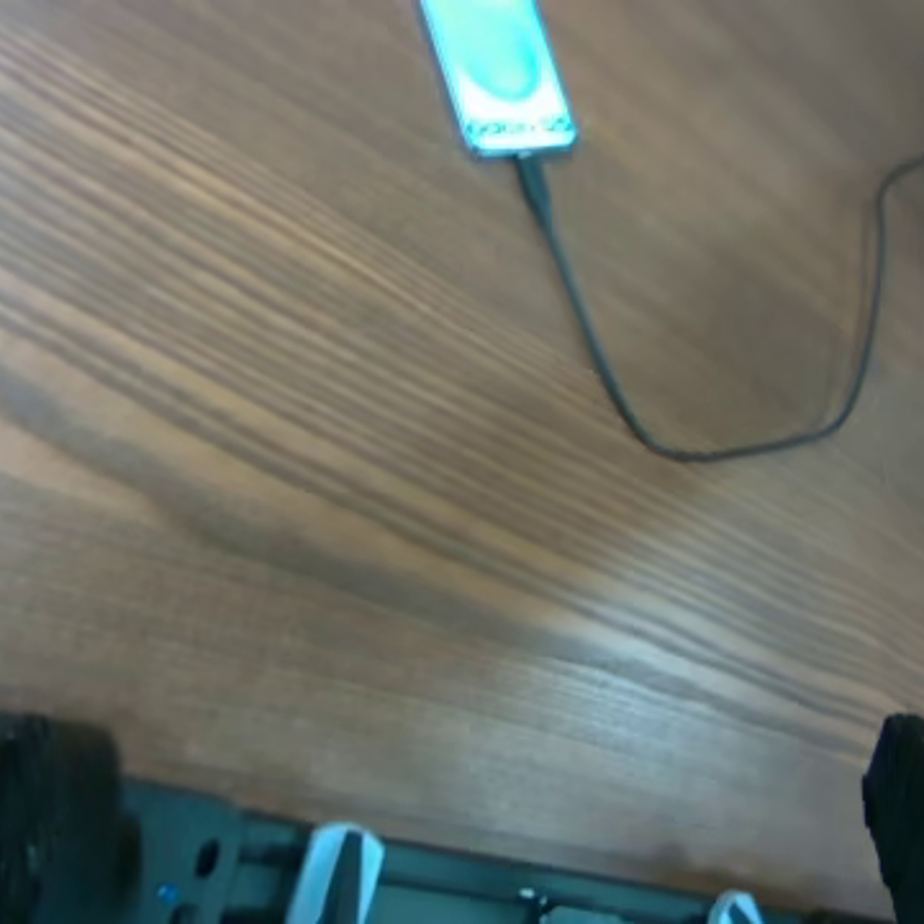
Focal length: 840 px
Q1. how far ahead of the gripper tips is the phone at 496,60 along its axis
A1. Around 38.2 cm to go.

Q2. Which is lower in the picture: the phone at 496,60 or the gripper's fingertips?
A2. The gripper's fingertips are lower in the picture.

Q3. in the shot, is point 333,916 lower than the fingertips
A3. Yes.

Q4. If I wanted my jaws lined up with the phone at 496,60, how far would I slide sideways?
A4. Probably 1.1 cm to the right.

